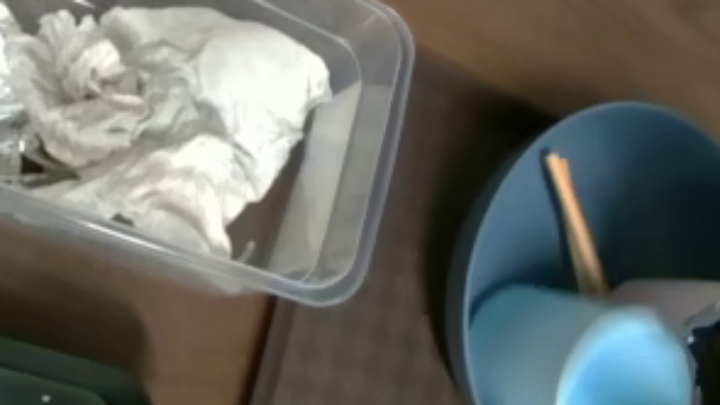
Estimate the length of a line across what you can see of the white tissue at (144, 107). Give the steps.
Real size ~ 13.4 cm
Edge pixels: (10, 59), (287, 159)
Apparent size = sqrt((287 - 10)**2 + (159 - 59)**2) = 294 px
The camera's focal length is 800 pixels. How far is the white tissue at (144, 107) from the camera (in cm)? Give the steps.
Depth = focal length * real size / apparent size = 800 * 13.4 / 294 = 36.5 cm
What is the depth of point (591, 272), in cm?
45.2
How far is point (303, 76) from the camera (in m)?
0.371
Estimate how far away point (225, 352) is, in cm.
36.7
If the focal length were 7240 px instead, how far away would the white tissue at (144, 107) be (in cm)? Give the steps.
Depth = focal length * real size / apparent size = 7240 * 13.4 / 294 = 330.0 cm
